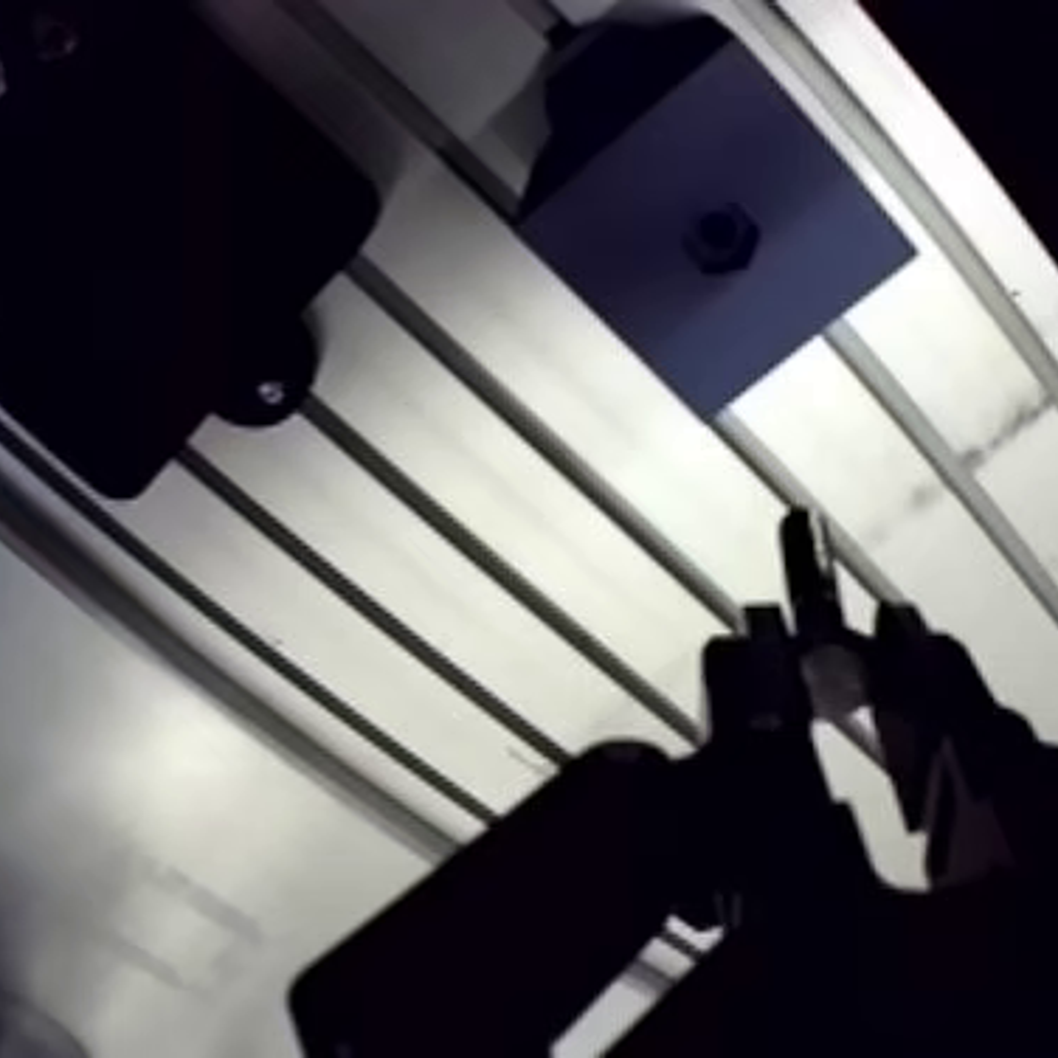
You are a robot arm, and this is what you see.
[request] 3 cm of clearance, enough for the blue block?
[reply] No.
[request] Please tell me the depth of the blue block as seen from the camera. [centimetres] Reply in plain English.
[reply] The blue block lies at roughly 27.0 cm from the camera.
